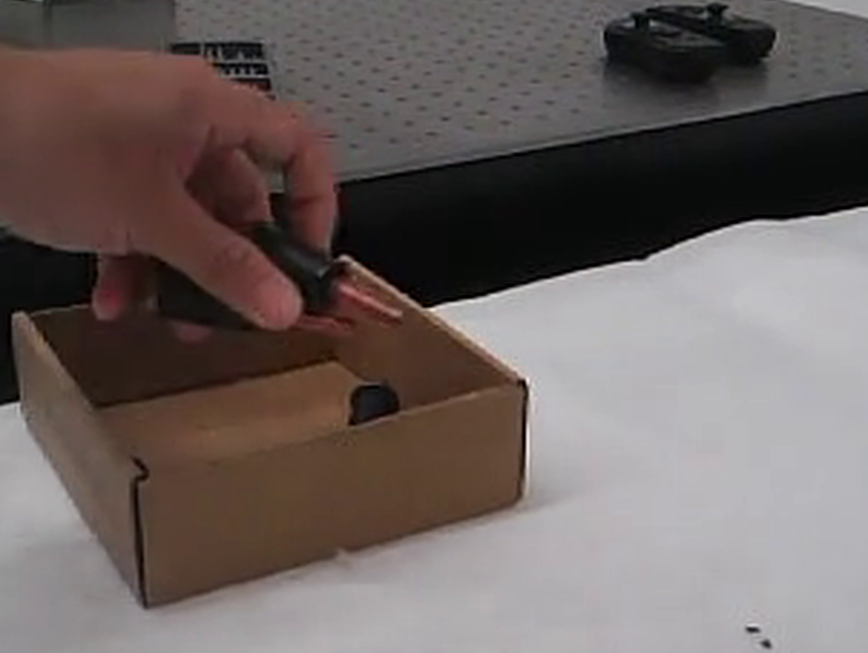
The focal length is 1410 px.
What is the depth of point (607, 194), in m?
0.813
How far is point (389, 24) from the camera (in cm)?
107.1
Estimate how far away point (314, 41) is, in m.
1.016
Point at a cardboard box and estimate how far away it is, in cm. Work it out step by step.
Position in the image: (219, 430)
Edge pixels: (49, 460), (523, 435)
Span in pixels = √((523 - 49)² + (460 - 435)²) = 475 px
Physical span ≈ 17.9 cm
Distance = focal length × physical span / span in pixels = 1410 × 17.9 / 475 = 53.1 cm
